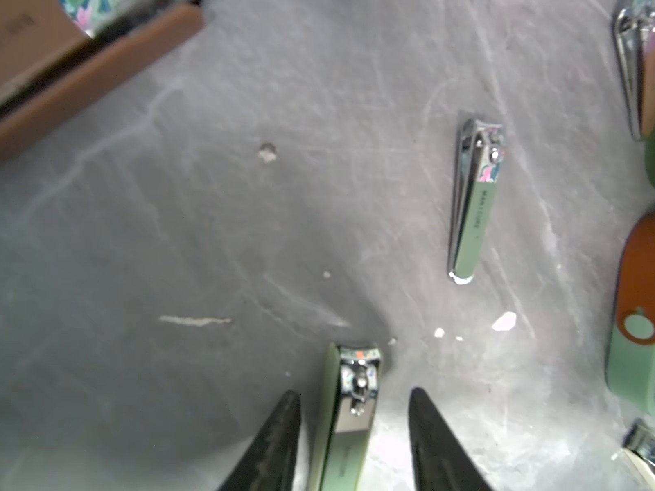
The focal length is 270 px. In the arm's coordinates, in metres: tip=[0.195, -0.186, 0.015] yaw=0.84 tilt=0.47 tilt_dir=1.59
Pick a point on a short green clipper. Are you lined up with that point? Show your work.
Short green clipper: pixel (351, 420)
Where the gripper would land: (359, 402)
Error right in the picture: about -0.004 m
Error up in the picture: about -0.004 m
Picture right, in the arm's axes = (cos(yaw), sin(yaw)) = (cos(0.84), sin(0.84)) = (0.667, 0.745)
Picture up, in the arm's axes = (-sin(yaw), cos(yaw)) = (-0.745, 0.667)
Move = error right * picture right + error up * picture up = -0.004 * (0.667, 0.745) + (-0.004) * (-0.745, 0.667) = (0.000, -0.006) m
Target = tip + move = (0.195, -0.186) + (0.000, -0.006) = (0.195, -0.192) m
Distance to move = sqrt(0.000^2 + (-0.006)^2) = 0.006 m
Lined up (within 0.02 m)? 0.006 < 0.02, so yes
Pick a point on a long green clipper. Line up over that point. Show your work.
Long green clipper: pixel (474, 200)
Where the gripper would land: (359, 402)
Error right in the picture: about 0.047 m
Error up in the picture: about 0.065 m
Picture right, in the arm's axes = (cos(yaw), sin(yaw)) = (cos(0.84), sin(0.84)) = (0.667, 0.745)
Picture up, in the arm's axes = (-sin(yaw), cos(yaw)) = (-0.745, 0.667)
Move = error right * picture right + error up * picture up = 0.047 * (0.667, 0.745) + 0.065 * (-0.745, 0.667) = (-0.017, 0.078) m
Target = tip + move = (0.195, -0.186) + (-0.017, 0.078) = (0.178, -0.108) m
Distance to move = sqrt((-0.017)^2 + 0.078^2) = 0.080 m
Lined up already (within 0.02 m)? 0.080 >= 0.02, so no
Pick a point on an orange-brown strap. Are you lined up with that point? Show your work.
Orange-brown strap: pixel (647, 272)
Where the gripper would land: (359, 402)
Error right in the picture: about 0.152 m
Error up in the picture: about 0.031 m
Picture right, in the arm's axes = (cos(yaw), sin(yaw)) = (cos(0.84), sin(0.84)) = (0.667, 0.745)
Picture up, in the arm's axes = (-sin(yaw), cos(yaw)) = (-0.745, 0.667)
Move = error right * picture right + error up * picture up = 0.152 * (0.667, 0.745) + 0.031 * (-0.745, 0.667) = (0.078, 0.134) m
Target = tip + move = (0.195, -0.186) + (0.078, 0.134) = (0.273, -0.052) m
Distance to move = sqrt(0.078^2 + 0.134^2) = 0.155 m
Lined up (within 0.02 m)? 0.155 >= 0.02, so no
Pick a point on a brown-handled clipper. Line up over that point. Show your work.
Brown-handled clipper: pixel (638, 72)
Where the gripper would land: (359, 402)
Error right in the picture: about 0.138 m
Error up in the picture: about 0.119 m
Picture right, in the arm's axes = (cos(yaw), sin(yaw)) = (cos(0.84), sin(0.84)) = (0.667, 0.745)
Picture up, in the arm's axes = (-sin(yaw), cos(yaw)) = (-0.745, 0.667)
Move = error right * picture right + error up * picture up = 0.138 * (0.667, 0.745) + 0.119 * (-0.745, 0.667) = (0.003, 0.182) m
Target = tip + move = (0.195, -0.186) + (0.003, 0.182) = (0.198, -0.004) m
Distance to move = sqrt(0.003^2 + 0.182^2) = 0.182 m
Lined up already (within 0.02 m)? 0.182 >= 0.02, so no
